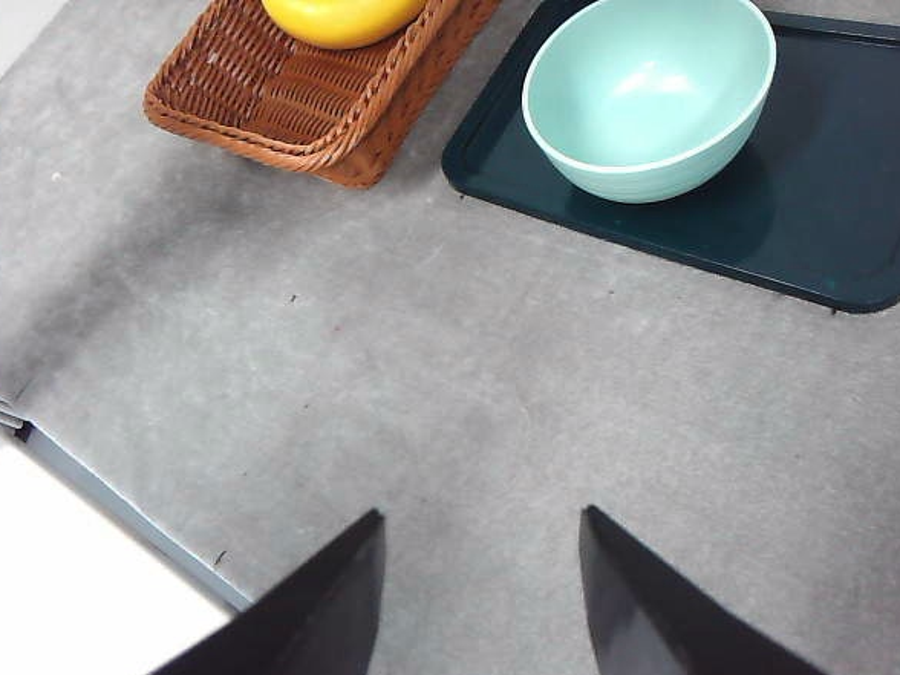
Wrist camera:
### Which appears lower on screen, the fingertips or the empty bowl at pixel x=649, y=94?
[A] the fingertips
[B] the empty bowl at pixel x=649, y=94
A

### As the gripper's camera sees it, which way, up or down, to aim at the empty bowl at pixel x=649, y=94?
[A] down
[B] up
B

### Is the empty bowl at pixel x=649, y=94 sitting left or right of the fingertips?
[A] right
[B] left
A

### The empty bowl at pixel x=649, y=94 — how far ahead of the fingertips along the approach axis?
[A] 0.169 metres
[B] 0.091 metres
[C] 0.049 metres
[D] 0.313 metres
D

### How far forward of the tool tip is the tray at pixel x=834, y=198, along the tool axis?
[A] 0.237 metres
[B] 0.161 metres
A

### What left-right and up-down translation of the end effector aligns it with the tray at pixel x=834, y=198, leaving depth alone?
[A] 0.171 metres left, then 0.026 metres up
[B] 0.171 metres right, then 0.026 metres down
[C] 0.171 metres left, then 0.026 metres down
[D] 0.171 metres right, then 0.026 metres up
D

